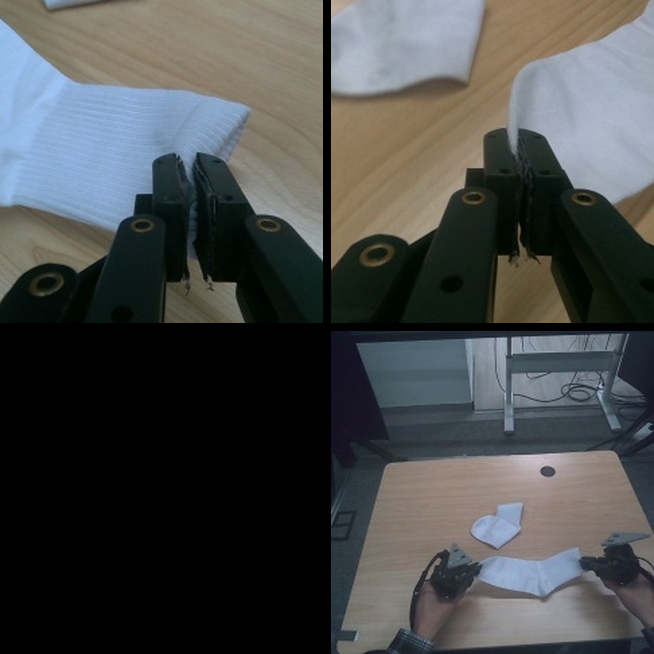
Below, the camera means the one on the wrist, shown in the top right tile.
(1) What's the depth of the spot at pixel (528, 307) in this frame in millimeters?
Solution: 135
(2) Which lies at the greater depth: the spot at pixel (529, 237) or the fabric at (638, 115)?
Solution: fabric at (638, 115)
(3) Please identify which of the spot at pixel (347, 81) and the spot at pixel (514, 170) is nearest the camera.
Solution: spot at pixel (514, 170)
